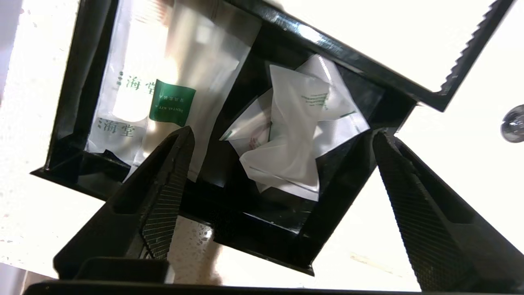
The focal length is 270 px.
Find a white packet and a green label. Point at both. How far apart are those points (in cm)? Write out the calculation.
White packet: pixel (279, 165), depth ≈ 18.3 cm
Green label: pixel (172, 101), depth ≈ 18.0 cm
Difference across the image ≈ 8.5 cm
Depth difference = 18.3 - 18.0 = 0.3 cm
Distance = sqrt(difference across the image^2 + depth difference^2) = sqrt(8.5^2 + 0.3^2) = 8.5 cm
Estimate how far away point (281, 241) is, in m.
0.22
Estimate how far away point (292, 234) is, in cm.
23.2
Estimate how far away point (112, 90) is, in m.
0.17
